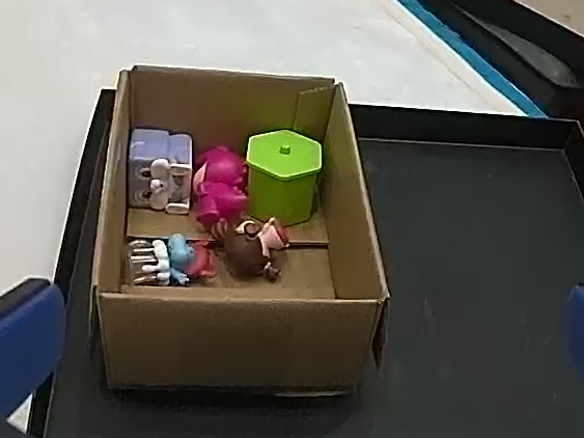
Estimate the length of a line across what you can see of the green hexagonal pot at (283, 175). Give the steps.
Actual size ≈ 4.9 cm
Opposite edges: (247, 178), (320, 178)
Apparent size = 320 − 247 = 73 px
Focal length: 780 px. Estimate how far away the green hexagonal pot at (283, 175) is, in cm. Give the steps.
Depth = focal length × actual size ÷ apparent size = 780 × 4.9 ÷ 73 = 52.4 cm
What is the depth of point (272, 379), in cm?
41.3
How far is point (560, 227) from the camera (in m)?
0.599
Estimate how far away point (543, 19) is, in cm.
82.3
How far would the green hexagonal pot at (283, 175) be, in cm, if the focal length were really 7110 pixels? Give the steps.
Depth = focal length × actual size ÷ apparent size = 7110 × 4.9 ÷ 73 = 477.2 cm
